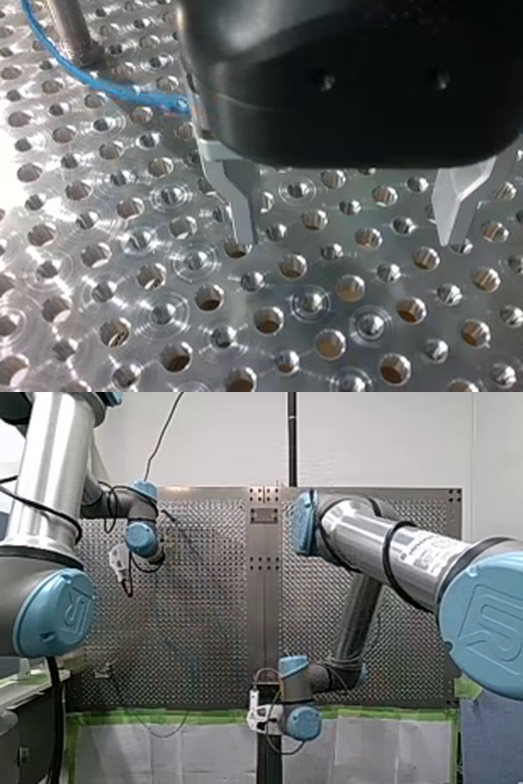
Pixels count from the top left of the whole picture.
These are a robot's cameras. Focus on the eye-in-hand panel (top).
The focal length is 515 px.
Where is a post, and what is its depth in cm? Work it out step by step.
Location: (67, 17)
Edges: (57, 28), (84, 17)
Size in the image = √((84 - 57)² + (28 - 17)²) = 29 px
Real size ≈ 1.1 cm
Distance = focal length × real size / size in the image = 515 × 1.1 / 29 = 19.5 cm
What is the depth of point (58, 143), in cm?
19.3
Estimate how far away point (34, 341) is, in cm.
15.0
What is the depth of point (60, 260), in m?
0.166
